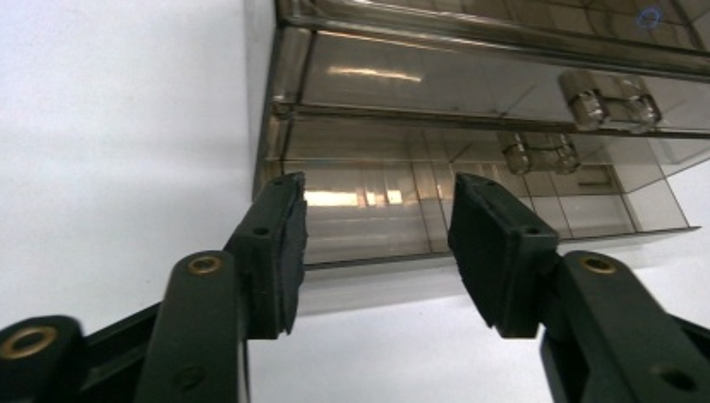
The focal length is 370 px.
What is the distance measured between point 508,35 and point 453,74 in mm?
17

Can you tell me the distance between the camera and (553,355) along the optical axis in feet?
0.228

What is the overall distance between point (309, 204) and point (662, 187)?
230mm

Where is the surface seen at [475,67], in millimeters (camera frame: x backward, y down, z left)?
(-104, -38, -34)

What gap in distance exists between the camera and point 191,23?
0.636ft

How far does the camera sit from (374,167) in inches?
7.55

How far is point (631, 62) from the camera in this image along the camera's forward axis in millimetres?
114

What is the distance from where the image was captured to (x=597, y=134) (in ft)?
0.507

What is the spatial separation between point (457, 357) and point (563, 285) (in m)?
0.113

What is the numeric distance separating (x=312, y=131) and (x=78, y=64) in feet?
0.418

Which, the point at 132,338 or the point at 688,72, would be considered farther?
the point at 688,72

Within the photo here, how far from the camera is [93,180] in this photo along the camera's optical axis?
5.91 inches

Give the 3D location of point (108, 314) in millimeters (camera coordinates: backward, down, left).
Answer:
(-135, 41, 90)

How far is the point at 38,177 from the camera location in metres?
0.145

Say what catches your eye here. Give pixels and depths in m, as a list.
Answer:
- bottom drawer (433, 220): 0.191 m

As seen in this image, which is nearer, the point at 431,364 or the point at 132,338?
the point at 132,338

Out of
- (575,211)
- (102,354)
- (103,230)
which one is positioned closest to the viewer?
(102,354)

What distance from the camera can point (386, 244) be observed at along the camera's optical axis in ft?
0.585
